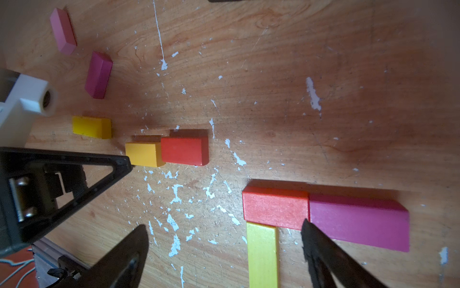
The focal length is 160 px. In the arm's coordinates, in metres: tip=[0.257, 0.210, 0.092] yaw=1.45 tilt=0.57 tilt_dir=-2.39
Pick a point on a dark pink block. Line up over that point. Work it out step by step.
Dark pink block: at (365, 221)
Going straight down, the gripper lands at: (257, 190)
Gap right in the picture ≈ 0.082 m
Gap up in the picture ≈ -0.007 m
Picture right, in the arm's axes = (cos(yaw), sin(yaw)) = (cos(1.45), sin(1.45)) = (0.121, 0.993)
Picture up, in the arm's axes = (-sin(yaw), cos(yaw)) = (-0.993, 0.121)
Move = gap right × picture right + gap up × picture up = 0.082 × (0.121, 0.993) + (-0.007) × (-0.993, 0.121) = (0.017, 0.081) m
Goal = tip + move = (0.257, 0.210) + (0.017, 0.081) = (0.274, 0.291) m
Distance to move = √(0.017² + 0.081²) = 0.083 m
Lined up already (within 0.02 m)? 0.083 ≥ 0.02, so no
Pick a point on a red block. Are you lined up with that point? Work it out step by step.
Red block: at (273, 207)
Going straight down, the gripper lands at: (257, 190)
Gap right in the picture ≈ 0.016 m
Gap up in the picture ≈ -0.011 m
Picture right, in the arm's axes = (cos(yaw), sin(yaw)) = (cos(1.45), sin(1.45)) = (0.121, 0.993)
Picture up, in the arm's axes = (-sin(yaw), cos(yaw)) = (-0.993, 0.121)
Move = gap right × picture right + gap up × picture up = 0.016 × (0.121, 0.993) + (-0.011) × (-0.993, 0.121) = (0.013, 0.015) m
Goal = tip + move = (0.257, 0.210) + (0.013, 0.015) = (0.270, 0.225) m
Distance to move = √(0.013² + 0.015²) = 0.01985 m
Lined up (within 0.02 m)? 0.01985 < 0.02, so yes
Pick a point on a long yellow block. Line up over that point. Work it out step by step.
Long yellow block: at (262, 234)
Going straight down, the gripper lands at: (257, 190)
Gap right in the picture ≈ 0.007 m
Gap up in the picture ≈ -0.039 m
Picture right, in the arm's axes = (cos(yaw), sin(yaw)) = (cos(1.45), sin(1.45)) = (0.121, 0.993)
Picture up, in the arm's axes = (-sin(yaw), cos(yaw)) = (-0.993, 0.121)
Move = gap right × picture right + gap up × picture up = 0.007 × (0.121, 0.993) + (-0.039) × (-0.993, 0.121) = (0.040, 0.002) m
Goal = tip + move = (0.257, 0.210) + (0.040, 0.002) = (0.297, 0.212) m
Distance to move = √(0.040² + 0.002²) = 0.040 m
Lined up already (within 0.02 m)? 0.040 ≥ 0.02, so no
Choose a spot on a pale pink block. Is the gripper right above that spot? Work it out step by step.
Pale pink block: at (60, 20)
Going straight down, the gripper lands at: (257, 190)
Gap right in the picture ≈ -0.347 m
Gap up in the picture ≈ 0.219 m
Picture right, in the arm's axes = (cos(yaw), sin(yaw)) = (cos(1.45), sin(1.45)) = (0.121, 0.993)
Picture up, in the arm's axes = (-sin(yaw), cos(yaw)) = (-0.993, 0.121)
Move = gap right × picture right + gap up × picture up = -0.347 × (0.121, 0.993) + 0.219 × (-0.993, 0.121) = (-0.259, -0.318) m
Goal = tip + move = (0.257, 0.210) + (-0.259, -0.318) = (-0.002, -0.108) m
Distance to move = √((-0.259)² + (-0.318)²) = 0.410 m
Lined up (within 0.02 m)? 0.410 ≥ 0.02, so no
